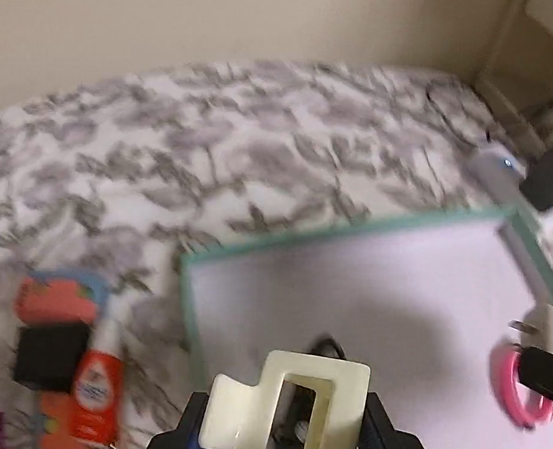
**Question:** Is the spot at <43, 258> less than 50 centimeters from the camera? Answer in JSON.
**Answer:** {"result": true}

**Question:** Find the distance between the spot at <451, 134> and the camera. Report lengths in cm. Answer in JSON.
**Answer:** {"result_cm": 40.2}

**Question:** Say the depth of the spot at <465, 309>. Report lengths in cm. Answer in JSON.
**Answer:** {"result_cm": 25.1}

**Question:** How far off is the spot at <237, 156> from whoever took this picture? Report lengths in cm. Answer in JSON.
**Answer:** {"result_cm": 33.4}

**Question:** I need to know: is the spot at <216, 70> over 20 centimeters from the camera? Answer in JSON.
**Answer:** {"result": true}

